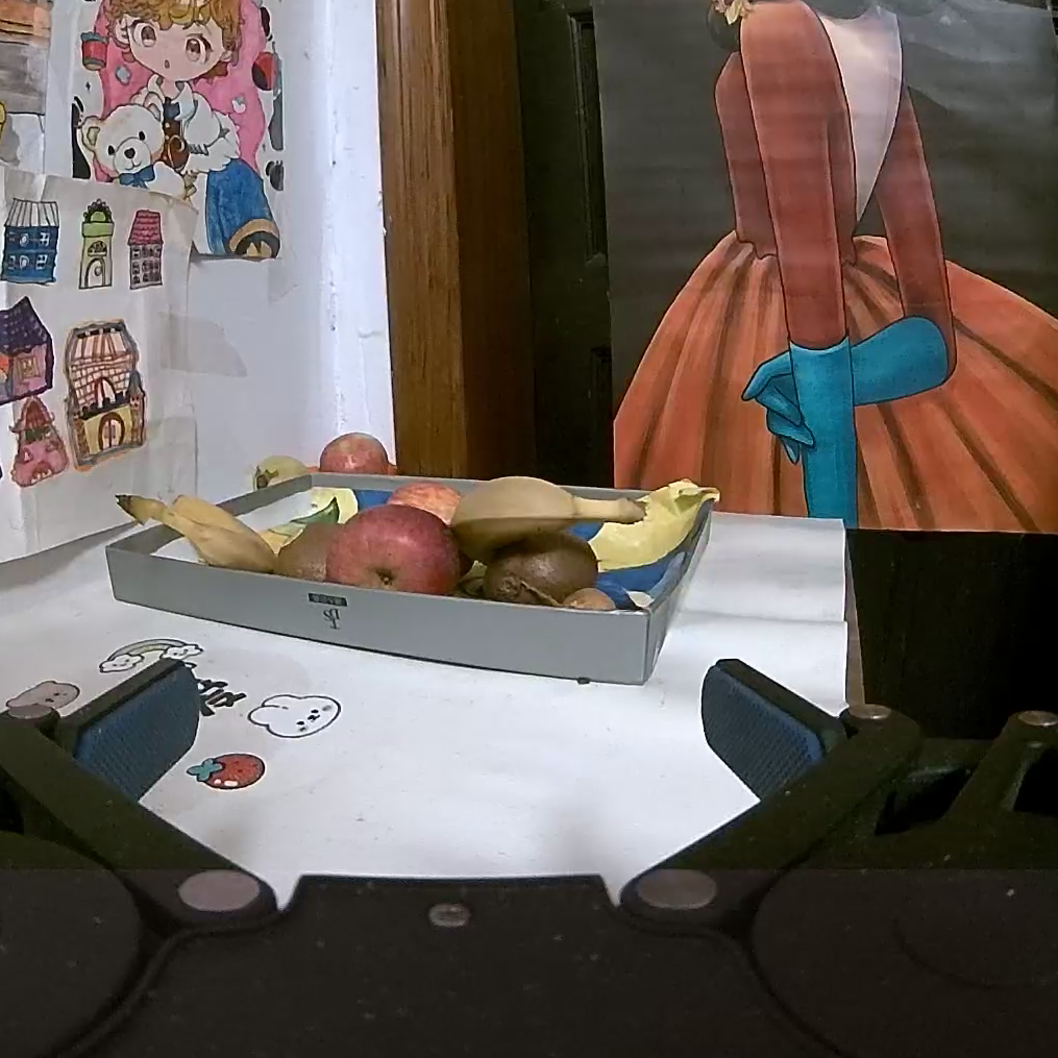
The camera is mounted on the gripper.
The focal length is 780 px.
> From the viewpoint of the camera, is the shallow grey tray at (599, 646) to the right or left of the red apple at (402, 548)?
right
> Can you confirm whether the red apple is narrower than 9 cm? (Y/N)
Y
